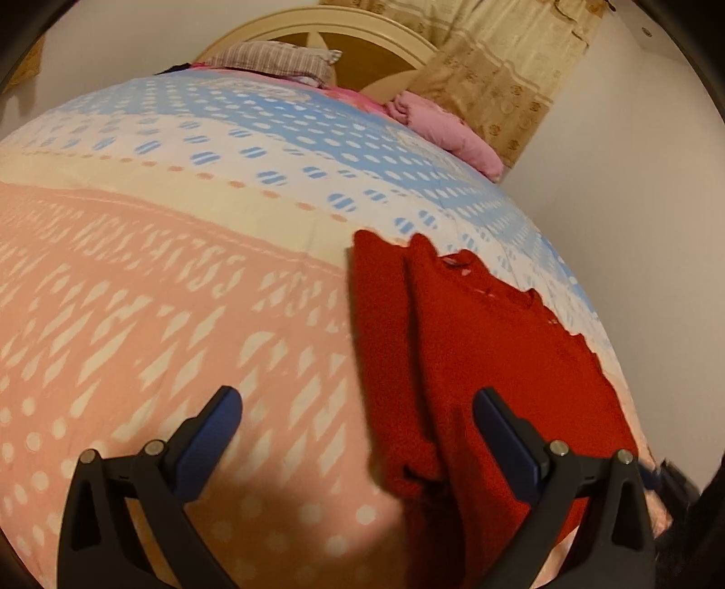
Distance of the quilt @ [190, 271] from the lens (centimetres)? 13.9
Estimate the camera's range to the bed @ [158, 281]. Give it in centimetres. 12.5
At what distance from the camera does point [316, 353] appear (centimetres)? 14.5
